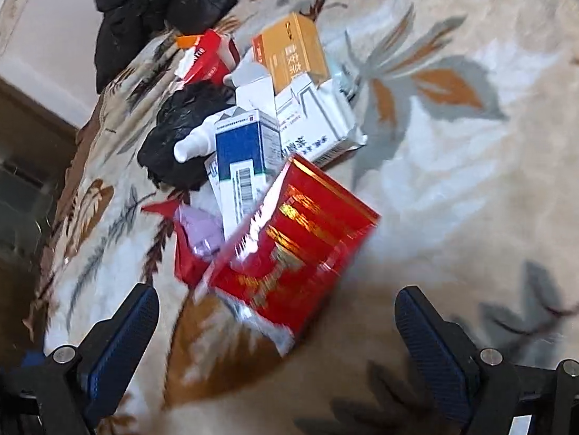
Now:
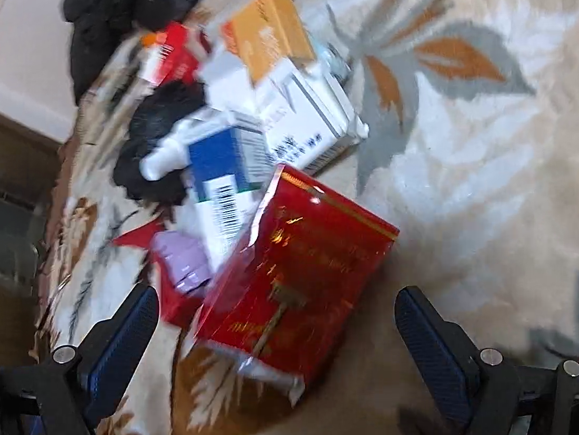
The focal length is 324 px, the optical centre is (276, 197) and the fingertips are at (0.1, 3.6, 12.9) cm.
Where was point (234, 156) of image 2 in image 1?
[255, 145]
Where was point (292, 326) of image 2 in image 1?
[287, 284]
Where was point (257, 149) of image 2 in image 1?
[273, 143]
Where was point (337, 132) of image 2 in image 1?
[339, 136]
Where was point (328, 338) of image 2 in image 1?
[316, 297]
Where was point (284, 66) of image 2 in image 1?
[302, 79]
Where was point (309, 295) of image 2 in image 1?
[304, 260]
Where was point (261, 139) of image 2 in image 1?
[277, 136]
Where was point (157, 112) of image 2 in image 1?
[186, 105]
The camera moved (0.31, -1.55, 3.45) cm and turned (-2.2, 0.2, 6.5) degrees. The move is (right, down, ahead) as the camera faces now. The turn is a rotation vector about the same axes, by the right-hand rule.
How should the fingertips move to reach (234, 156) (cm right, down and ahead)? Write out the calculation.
In image 1: (255, 145)
Lens distortion: small
Without the rotation = (255, 145) rotated by (2.2, -0.2, -6.5) degrees = (247, 135)
Disparity in y = 135 - 156 = -21 px
Pixels from centre = 135 - 197 = -62 px
Depth = (focal length × move down - pixels from centre × move ahead) / disparity = (324 × (-1.55) - (-62) × 3.45) / (-21) = (-502.2 - (-213.9)) / (-21) = -288.3 / (-21) = 13.7 cm
Right of the camera = (x - centre x) × depth / focal length = (234 - 276) × 13.7 / 324 = -1.8 cm
Down from the camera = (y - centre y) × depth / focal length = (156 - 197) × 13.7 / 324 = -1.7 cm
From the fingertips = (right, down, depth) - fingertips = (-1.8, -1.7, 13.7) - (0.1, 3.6, 12.9) = (-1.9, -5.3, 0.8) cm
If I closed now, would that point be between the fingertips? no
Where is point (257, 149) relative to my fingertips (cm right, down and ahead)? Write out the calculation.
In image 1: (273, 143)
Lens distortion: small
Without the rotation = (273, 143) rotated by (2.2, -0.2, -6.5) degrees = (265, 131)
Disparity in y = 131 - 149 = -18 px
Pixels from centre = 131 - 197 = -66 px
Depth = (focal length × move down - pixels from centre × move ahead) / disparity = (324 × (-1.55) - (-66) × 3.45) / (-18) = (-502.2 - (-227.7)) / (-18) = -274.5 / (-18) = 15.2 cm
Right of the camera = (x - centre x) × depth / focal length = (257 - 276) × 15.2 / 324 = -0.9 cm
Down from the camera = (y - centre y) × depth / focal length = (149 - 197) × 15.2 / 324 = -2.3 cm
From the fingertips = (right, down, depth) - fingertips = (-0.9, -2.3, 15.2) - (0.1, 3.6, 12.9) = (-1.0, -5.9, 2.3) cm
If I closed now, would that point be between the fingertips? no
